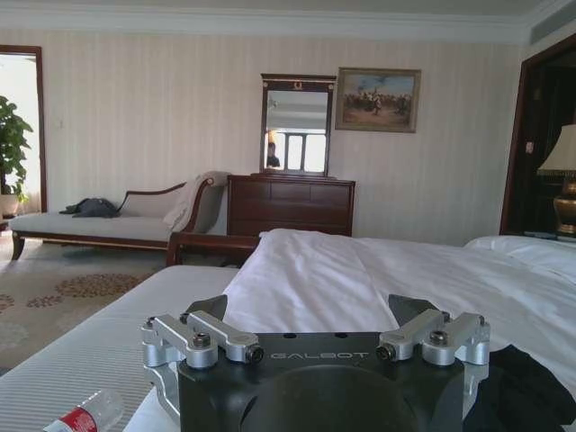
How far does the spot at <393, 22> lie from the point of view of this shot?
3.43 meters
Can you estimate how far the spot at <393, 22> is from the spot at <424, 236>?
2.15 meters
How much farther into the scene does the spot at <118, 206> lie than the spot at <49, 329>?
1.89 meters
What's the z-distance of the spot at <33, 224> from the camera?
3.14 meters
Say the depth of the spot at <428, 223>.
3.66 meters
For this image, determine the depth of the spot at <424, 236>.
3.67 meters
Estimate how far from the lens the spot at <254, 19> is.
3.50 meters
